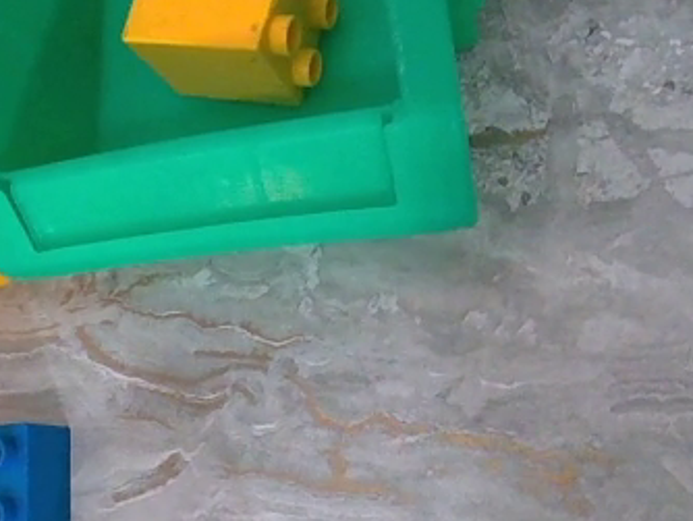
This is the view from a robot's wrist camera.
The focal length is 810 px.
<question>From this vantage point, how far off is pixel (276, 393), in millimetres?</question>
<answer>Roughly 204 millimetres.</answer>
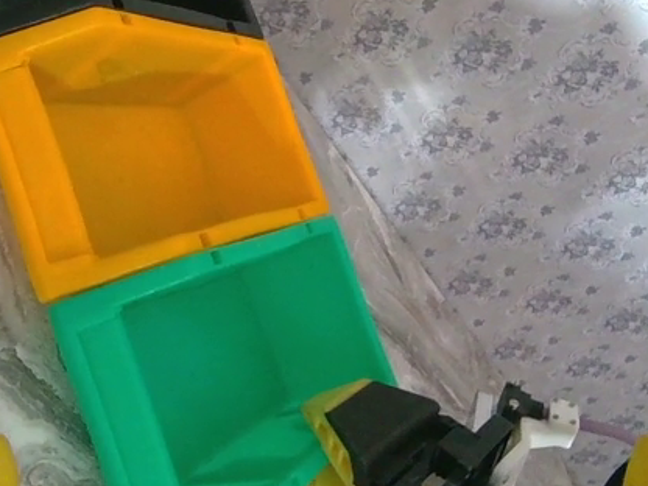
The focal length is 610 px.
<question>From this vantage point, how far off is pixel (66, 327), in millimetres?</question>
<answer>Roughly 266 millimetres.</answer>
